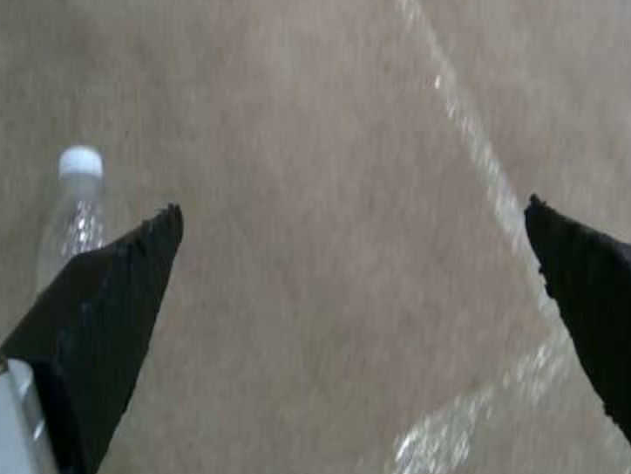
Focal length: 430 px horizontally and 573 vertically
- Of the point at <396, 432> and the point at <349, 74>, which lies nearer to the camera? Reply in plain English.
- Looks like the point at <396, 432>.
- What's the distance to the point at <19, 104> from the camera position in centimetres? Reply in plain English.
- Looks like 39.6cm.
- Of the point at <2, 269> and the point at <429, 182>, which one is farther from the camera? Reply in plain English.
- The point at <429, 182> sits farther back.
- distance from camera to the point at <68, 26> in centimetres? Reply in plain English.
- The depth is 43.5cm.
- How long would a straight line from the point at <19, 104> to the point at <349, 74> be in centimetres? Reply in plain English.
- They're about 35.0cm apart.
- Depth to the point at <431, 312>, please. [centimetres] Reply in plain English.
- The depth is 45.9cm.
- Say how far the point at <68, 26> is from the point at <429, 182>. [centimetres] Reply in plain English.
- The distance is about 41.7cm.
